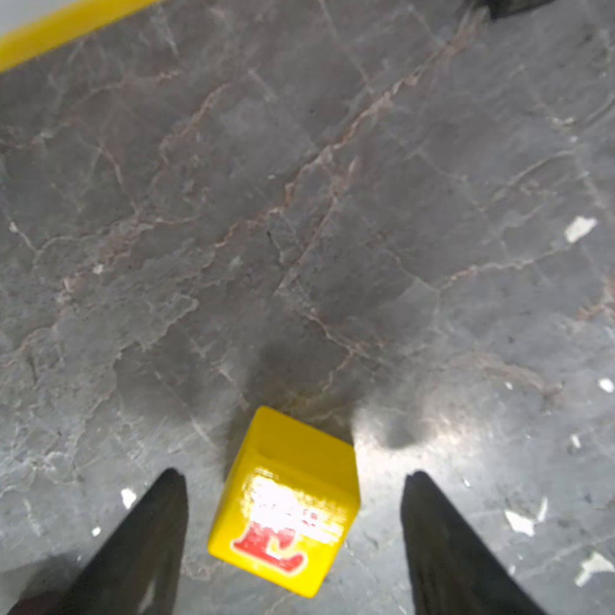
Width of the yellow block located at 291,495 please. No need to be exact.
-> 1 inch
